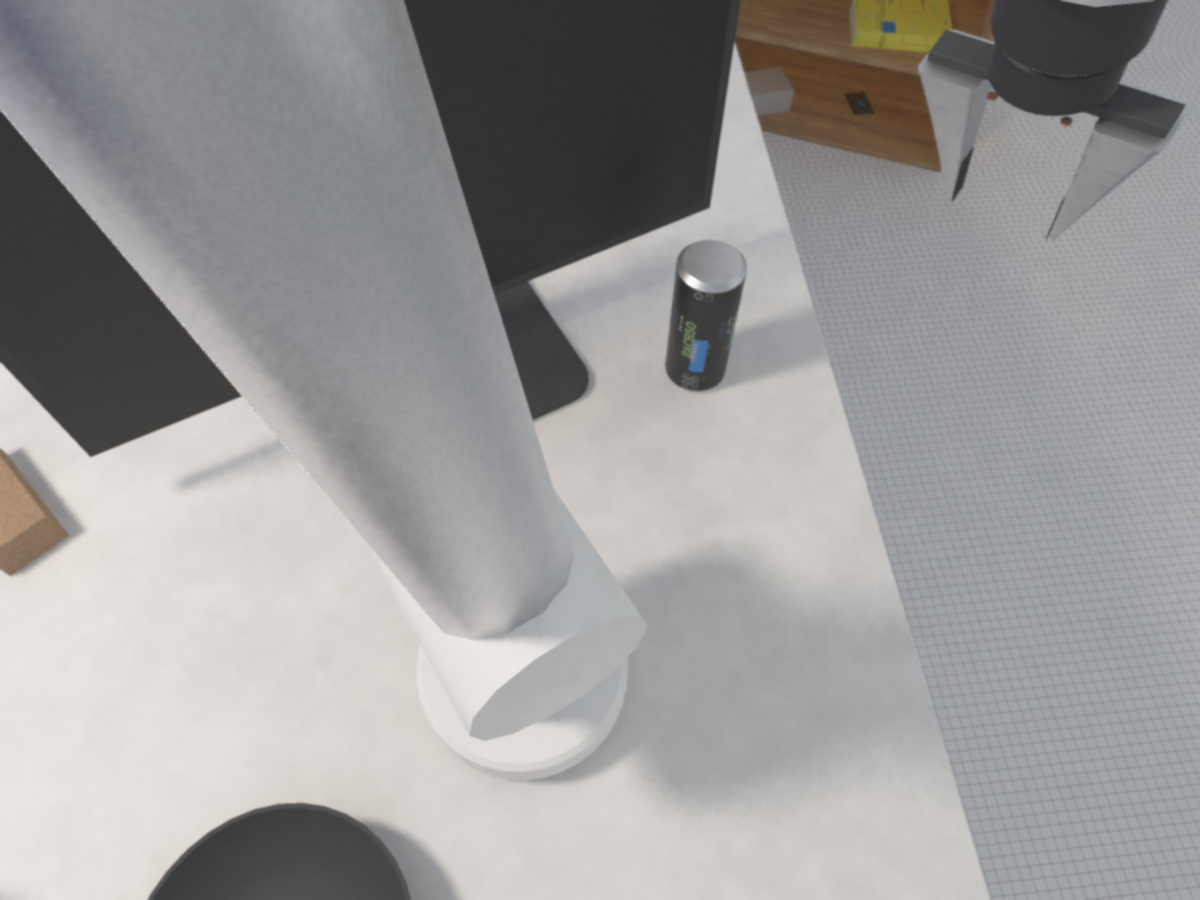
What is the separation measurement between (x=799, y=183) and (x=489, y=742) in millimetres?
1749

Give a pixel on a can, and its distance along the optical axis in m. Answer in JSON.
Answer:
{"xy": [704, 313], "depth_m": 0.662}

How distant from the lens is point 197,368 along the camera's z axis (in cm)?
61.5

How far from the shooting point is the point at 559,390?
29.15 inches

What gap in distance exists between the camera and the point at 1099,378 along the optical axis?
1730 mm

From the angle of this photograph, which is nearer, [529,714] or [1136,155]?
[1136,155]

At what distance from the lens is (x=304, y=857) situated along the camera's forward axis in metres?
0.549

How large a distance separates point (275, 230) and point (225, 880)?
1.651ft

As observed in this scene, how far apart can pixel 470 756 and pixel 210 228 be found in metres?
0.455

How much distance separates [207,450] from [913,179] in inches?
70.67

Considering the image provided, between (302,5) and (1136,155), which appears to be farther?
(1136,155)

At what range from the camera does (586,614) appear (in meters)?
0.430

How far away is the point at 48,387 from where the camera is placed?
1.855 ft

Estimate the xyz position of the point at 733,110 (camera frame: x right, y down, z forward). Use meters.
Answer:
(0.145, -0.370, 0.951)

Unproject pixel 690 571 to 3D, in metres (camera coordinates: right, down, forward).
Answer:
(0.069, 0.093, 0.665)

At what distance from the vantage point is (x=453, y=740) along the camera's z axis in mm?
564

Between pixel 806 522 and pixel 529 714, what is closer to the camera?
pixel 529 714

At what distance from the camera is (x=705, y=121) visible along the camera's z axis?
0.681 metres
